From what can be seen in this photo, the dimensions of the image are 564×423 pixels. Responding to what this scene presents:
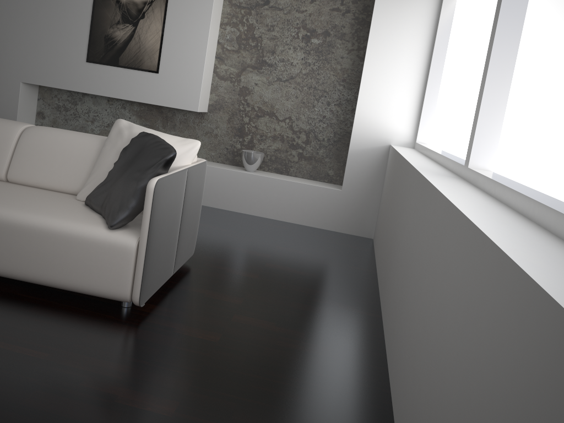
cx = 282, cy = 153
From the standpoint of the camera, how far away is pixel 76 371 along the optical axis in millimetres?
1776

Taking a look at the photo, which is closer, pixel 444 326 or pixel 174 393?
pixel 444 326

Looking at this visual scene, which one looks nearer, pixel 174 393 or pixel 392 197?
pixel 174 393

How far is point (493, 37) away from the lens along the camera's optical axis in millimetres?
2178

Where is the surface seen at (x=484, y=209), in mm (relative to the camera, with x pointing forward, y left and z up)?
(1450, -605, -167)

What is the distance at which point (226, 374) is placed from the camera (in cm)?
191

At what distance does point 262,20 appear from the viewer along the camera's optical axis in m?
4.69

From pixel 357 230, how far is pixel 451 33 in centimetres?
191

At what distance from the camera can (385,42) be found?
425 centimetres

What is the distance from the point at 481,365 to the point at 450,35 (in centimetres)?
366

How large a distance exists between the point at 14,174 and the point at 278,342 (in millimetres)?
1830

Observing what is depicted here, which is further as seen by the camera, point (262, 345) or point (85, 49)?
point (85, 49)

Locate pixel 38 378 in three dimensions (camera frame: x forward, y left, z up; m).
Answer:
(1.70, 0.86, -0.79)

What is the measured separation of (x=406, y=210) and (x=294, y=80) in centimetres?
246

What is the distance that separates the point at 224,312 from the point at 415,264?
1.03m

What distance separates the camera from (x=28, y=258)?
2.25 m

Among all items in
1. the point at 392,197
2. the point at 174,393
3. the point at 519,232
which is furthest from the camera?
the point at 392,197

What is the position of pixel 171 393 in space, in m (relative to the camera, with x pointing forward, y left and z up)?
(1.74, 0.40, -0.86)

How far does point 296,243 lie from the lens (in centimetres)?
388

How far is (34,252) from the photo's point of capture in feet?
7.37

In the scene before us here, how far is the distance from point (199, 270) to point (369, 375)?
127 centimetres

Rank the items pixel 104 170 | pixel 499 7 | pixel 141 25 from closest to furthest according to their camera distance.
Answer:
1. pixel 499 7
2. pixel 104 170
3. pixel 141 25

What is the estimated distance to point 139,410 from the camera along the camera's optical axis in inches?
63.8
